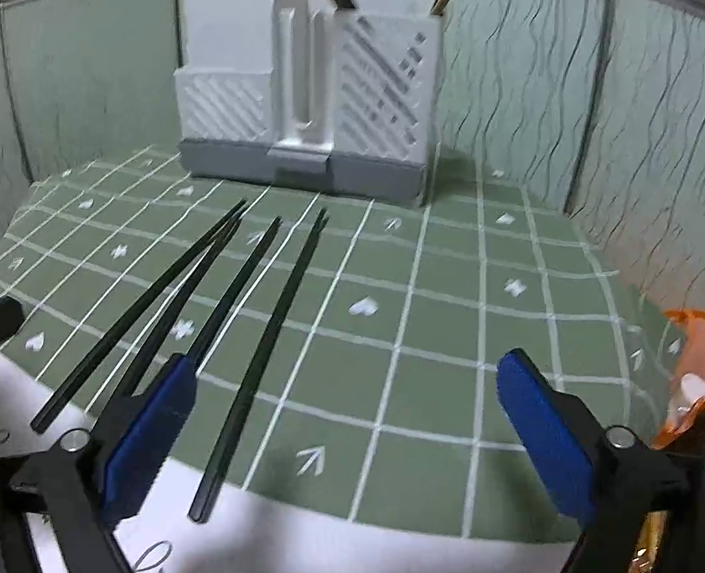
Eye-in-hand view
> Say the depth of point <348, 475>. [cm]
16.4 centimetres
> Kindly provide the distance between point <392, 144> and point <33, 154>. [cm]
73.1 centimetres
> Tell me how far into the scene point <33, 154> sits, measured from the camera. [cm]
57.3 centimetres
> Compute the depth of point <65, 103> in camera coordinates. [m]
0.591 metres
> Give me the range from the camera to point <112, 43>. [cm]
62.3 centimetres
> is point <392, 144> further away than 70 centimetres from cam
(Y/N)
N
